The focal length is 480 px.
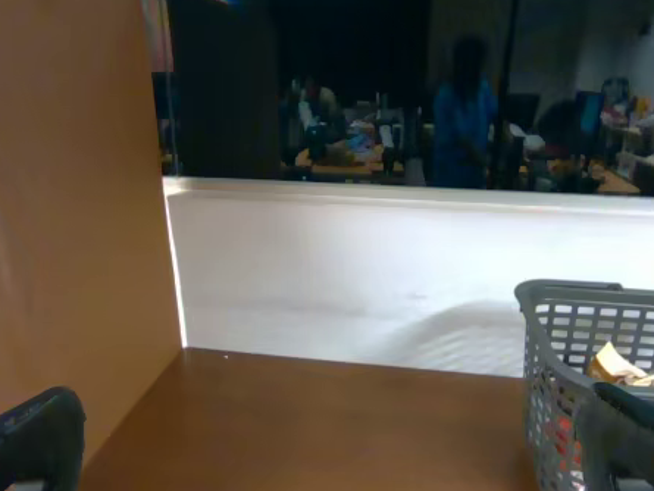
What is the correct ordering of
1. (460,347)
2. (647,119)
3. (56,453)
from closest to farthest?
(56,453) → (647,119) → (460,347)

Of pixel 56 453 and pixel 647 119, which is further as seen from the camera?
pixel 647 119

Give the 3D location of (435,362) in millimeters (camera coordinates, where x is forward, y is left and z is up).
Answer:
(1013, -234, -250)

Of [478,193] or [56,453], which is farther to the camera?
[478,193]

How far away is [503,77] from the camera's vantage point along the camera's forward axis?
2.833ft

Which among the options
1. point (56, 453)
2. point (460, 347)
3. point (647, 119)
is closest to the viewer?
point (56, 453)

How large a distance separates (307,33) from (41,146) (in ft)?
1.66

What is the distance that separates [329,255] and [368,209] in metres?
0.12

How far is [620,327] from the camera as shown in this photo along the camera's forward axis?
77.7 cm

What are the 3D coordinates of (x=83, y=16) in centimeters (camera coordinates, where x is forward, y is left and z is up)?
(73.7, 37.2, 34.9)

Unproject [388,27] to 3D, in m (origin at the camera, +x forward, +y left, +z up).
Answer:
(0.878, -0.115, 0.406)

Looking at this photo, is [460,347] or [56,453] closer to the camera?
[56,453]

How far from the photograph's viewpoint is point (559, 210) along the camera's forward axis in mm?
865

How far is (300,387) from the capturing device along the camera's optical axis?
0.97 meters

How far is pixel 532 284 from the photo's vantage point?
2.581 ft

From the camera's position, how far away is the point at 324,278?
3.267 ft

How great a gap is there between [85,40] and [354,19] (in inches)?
18.09

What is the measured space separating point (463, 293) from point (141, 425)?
65.4cm

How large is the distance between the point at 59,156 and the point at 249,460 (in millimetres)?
554

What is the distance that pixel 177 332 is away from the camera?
1.08 m

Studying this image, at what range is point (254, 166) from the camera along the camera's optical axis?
100.9 centimetres

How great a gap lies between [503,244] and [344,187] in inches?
13.01

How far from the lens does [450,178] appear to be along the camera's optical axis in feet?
3.08
